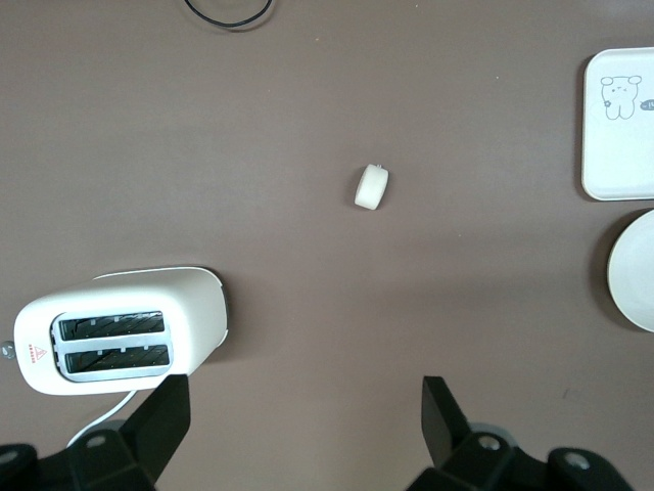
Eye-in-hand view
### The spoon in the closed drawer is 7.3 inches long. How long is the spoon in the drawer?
7.3 inches

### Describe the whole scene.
Seen from above, a white toaster with two empty-looking slots sits at the left of a plain grey-brown surface, and a small white object lies near the middle. At the right edge are a white rectangular item with a bear drawing and a round white item, both partly cut off. Black gripper parts reach in from the bottom, and a dark cable curves in at the top.

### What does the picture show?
A white two-slot toaster, a small white object and other white items sit on a grey-brown surface, with black gripper parts at the bottom edge.

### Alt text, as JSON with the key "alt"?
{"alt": "Overhead view of a white toaster and other white items on a grey-brown surface, with black gripper parts at the bottom"}

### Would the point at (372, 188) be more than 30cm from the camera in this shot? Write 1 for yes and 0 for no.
1

